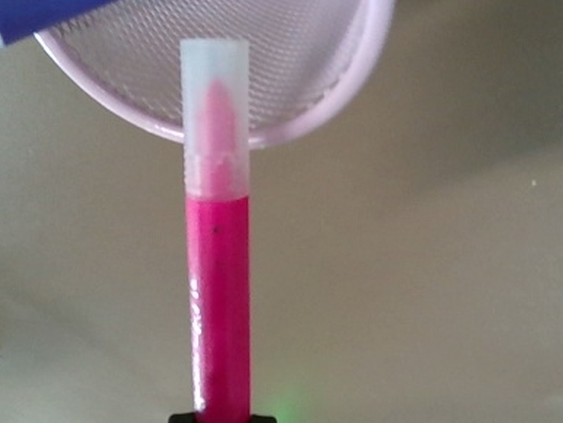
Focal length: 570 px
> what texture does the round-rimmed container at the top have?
fine mesh
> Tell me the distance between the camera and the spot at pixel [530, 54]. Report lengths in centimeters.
21.9 cm
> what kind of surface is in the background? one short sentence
It's a plain, smooth grey-beige surface.
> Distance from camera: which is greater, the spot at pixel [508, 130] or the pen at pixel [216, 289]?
the spot at pixel [508, 130]
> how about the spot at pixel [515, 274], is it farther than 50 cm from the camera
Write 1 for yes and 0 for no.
0
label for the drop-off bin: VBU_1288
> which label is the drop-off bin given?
VBU_1288
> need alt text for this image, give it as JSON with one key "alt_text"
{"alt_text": "A bright pink marker with a translucent cap in front of a pale pink mesh container on a plain surface"}
